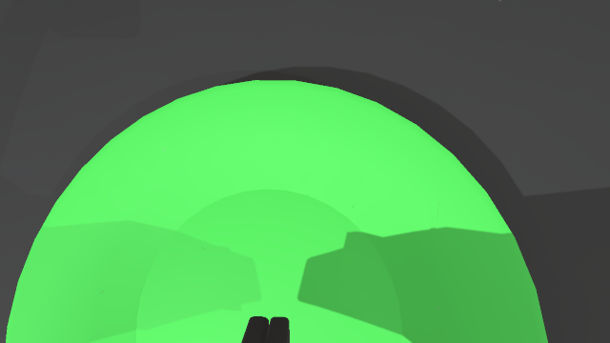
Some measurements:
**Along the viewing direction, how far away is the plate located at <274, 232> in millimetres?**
149 mm

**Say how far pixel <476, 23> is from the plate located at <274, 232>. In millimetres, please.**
130 mm

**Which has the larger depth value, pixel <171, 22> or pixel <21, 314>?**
Pixel <171, 22>

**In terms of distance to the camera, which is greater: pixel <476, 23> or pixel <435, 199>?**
Pixel <476, 23>

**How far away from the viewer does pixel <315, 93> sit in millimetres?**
139 mm

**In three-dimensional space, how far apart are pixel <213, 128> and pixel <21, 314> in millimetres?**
104 mm

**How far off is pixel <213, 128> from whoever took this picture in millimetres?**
149 mm

